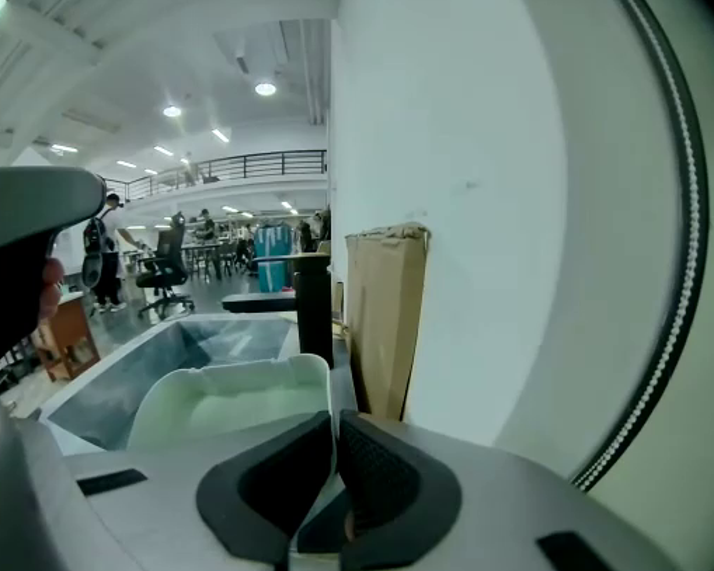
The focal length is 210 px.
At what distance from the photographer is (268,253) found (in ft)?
8.319

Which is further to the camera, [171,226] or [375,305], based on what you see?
[171,226]

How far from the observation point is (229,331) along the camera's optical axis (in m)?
0.505

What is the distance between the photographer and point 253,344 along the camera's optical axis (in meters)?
0.516

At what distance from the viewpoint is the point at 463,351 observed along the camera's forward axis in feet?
0.330

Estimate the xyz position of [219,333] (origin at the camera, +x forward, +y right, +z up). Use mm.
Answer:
(502, -378, -128)

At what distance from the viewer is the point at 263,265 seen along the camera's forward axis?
2575 mm

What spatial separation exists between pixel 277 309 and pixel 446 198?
24.4cm

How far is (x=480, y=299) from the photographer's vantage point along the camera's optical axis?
3.52 inches

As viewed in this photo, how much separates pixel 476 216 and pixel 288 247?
2.775m

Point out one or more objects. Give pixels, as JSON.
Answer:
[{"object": "dish", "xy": [226, 396]}]

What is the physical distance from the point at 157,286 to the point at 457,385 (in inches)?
112.16

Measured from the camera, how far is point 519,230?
0.066m

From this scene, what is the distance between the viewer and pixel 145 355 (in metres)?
0.340

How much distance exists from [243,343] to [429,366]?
531 mm

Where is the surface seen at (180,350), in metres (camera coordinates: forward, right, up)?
(0.469, -0.503, -0.178)

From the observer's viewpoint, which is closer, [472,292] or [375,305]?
[472,292]

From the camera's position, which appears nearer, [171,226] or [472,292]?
[472,292]
